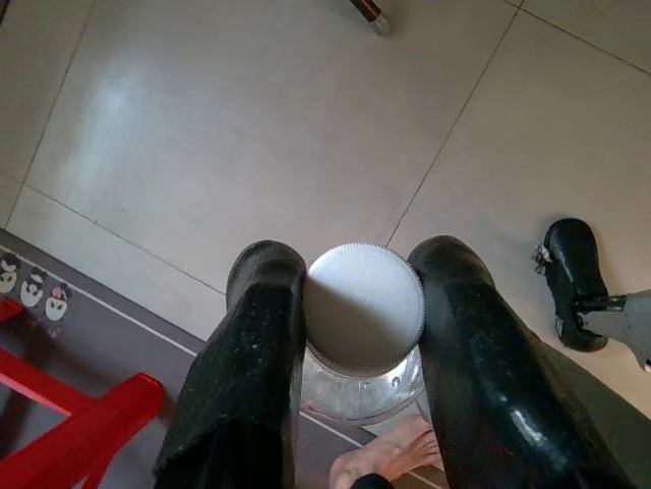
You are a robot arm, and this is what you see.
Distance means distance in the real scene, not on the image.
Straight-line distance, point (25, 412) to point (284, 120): 0.726 m.
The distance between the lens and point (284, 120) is 0.672 m.
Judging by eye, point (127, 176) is 0.722 m from the camera.
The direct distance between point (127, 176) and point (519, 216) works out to 0.653 m.
